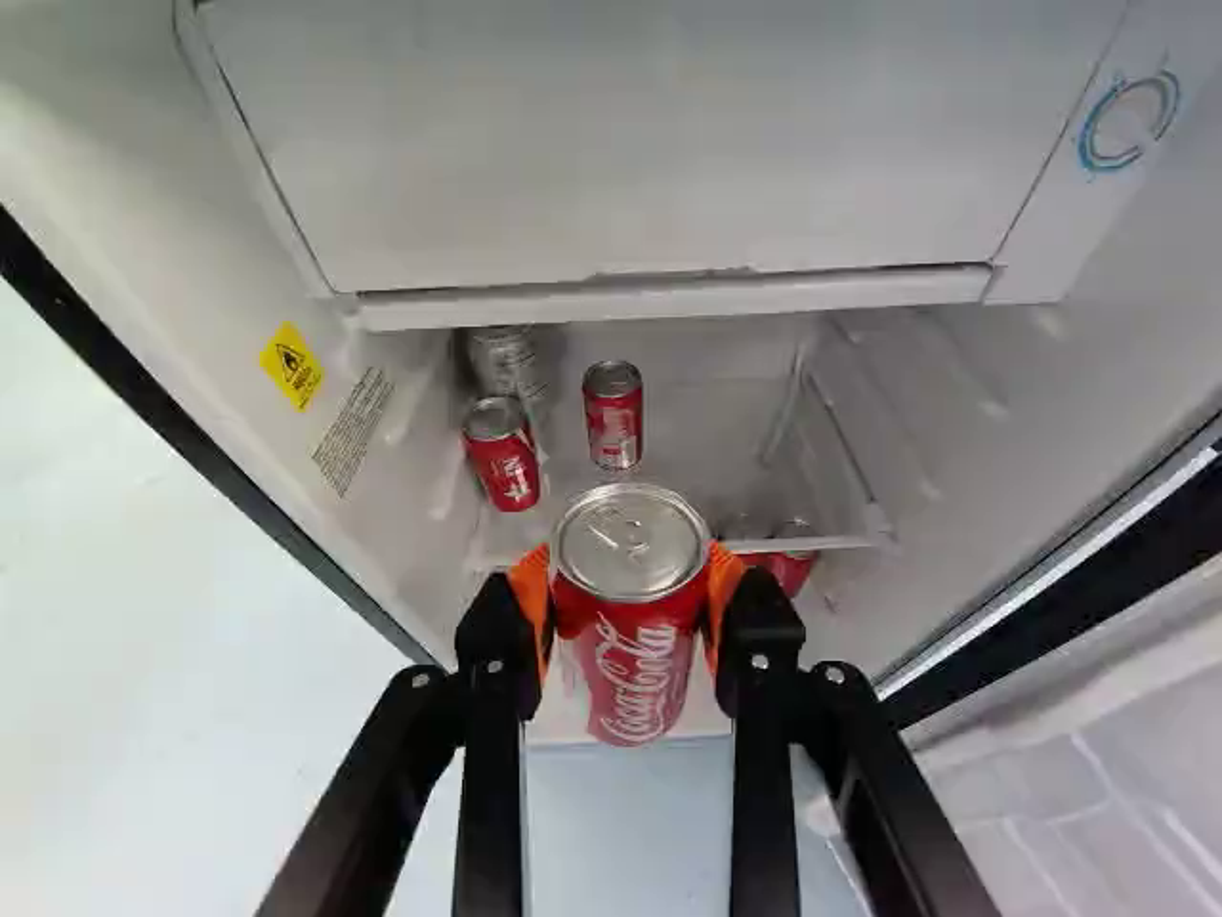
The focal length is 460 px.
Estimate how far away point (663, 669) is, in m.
0.170
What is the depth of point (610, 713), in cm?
18.6
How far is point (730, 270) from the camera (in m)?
0.233
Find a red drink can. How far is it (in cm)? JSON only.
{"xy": [499, 440], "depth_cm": 38.7}
